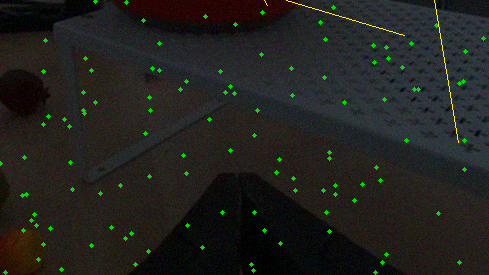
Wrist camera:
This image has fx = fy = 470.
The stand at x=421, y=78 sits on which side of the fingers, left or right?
Should be right.
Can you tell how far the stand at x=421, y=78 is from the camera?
About 24.9 centimeters.
